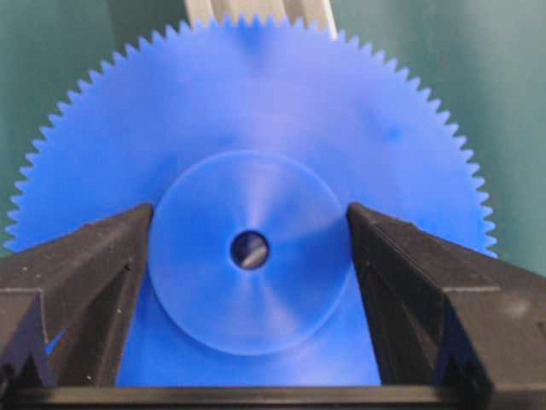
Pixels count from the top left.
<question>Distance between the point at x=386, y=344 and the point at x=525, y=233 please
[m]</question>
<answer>~0.139m</answer>
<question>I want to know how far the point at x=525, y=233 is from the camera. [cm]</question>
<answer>Looks like 23.6cm.</answer>
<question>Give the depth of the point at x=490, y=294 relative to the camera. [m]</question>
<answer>Somewhere near 0.092m.</answer>
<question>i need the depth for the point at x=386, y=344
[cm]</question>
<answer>12.8cm from the camera.</answer>
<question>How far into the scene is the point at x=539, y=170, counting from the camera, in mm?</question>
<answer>I'd estimate 230mm.</answer>
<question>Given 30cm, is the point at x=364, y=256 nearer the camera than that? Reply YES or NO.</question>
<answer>YES</answer>
